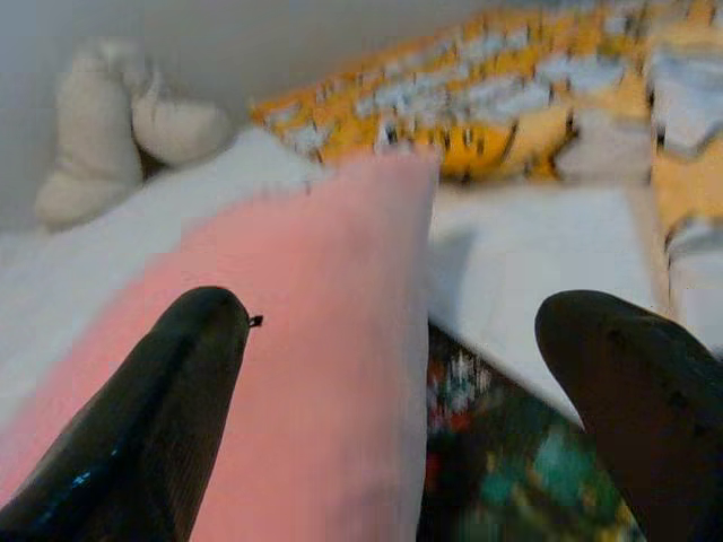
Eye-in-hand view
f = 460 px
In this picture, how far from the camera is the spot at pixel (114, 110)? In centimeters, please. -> 101.1 cm.
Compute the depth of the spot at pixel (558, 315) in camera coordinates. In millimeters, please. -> 96 mm.
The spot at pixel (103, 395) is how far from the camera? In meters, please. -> 0.064 m.
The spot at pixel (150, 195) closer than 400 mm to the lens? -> No.
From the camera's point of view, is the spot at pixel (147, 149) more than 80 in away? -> No.
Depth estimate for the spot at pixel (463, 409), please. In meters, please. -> 0.286 m.
